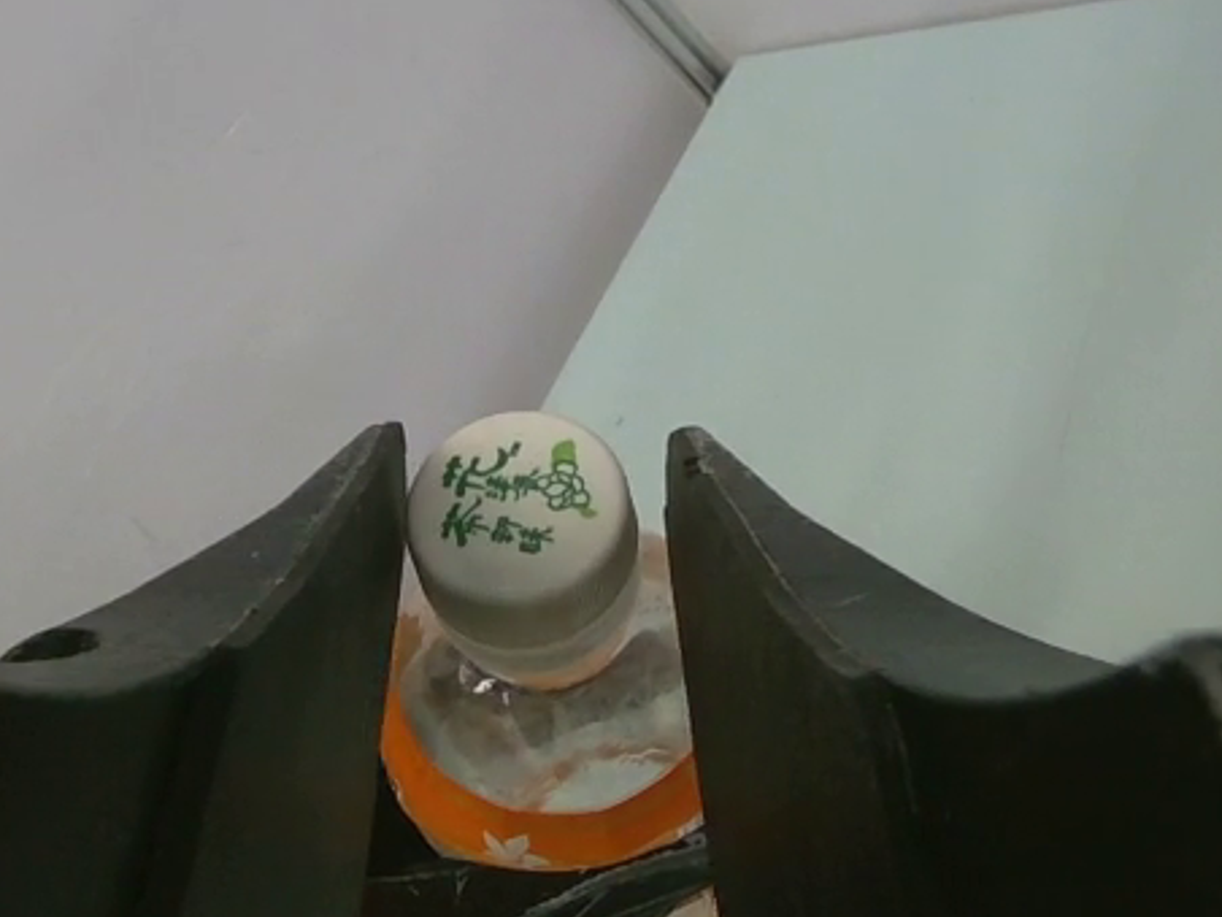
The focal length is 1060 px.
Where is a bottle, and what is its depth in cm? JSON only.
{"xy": [539, 731], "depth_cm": 16.1}
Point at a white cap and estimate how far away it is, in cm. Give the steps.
Position in the image: (520, 501)
Opposite edges: (523, 412), (523, 683)
Span in pixels = 683 − 412 = 271 px
Actual span ≈ 3.5 cm
Distance from the camera = focal length × actual span ÷ span in pixels = 1060 × 3.5 ÷ 271 = 13.7 cm
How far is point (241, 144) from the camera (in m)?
0.795
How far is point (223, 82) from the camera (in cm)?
78.2
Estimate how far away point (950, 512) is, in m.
0.575
